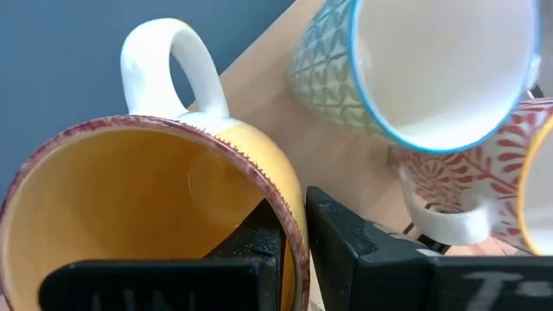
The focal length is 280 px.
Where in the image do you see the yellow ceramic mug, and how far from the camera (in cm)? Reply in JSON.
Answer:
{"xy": [164, 207], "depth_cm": 13.9}

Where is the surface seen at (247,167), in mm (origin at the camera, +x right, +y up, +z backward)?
(-7, -3, -71)

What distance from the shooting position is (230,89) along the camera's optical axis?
0.194m

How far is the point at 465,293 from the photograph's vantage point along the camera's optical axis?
0.037 metres

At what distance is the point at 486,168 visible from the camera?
0.140 metres

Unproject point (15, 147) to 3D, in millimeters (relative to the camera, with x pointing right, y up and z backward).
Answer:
(-188, 6, -202)

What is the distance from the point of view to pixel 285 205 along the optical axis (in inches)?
2.87

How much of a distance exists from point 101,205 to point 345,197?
171 mm

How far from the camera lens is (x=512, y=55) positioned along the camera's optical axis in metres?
0.120

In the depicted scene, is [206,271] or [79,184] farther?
[79,184]

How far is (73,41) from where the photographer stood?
0.669 ft

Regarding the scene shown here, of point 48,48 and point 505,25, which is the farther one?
point 48,48

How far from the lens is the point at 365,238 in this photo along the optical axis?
6.5 cm

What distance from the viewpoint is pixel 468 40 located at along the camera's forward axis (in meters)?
0.136

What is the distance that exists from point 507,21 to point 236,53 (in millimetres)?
174

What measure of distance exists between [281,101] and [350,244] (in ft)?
0.499

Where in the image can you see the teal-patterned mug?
(415, 70)

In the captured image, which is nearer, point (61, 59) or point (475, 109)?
point (475, 109)

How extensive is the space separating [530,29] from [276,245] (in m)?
0.138
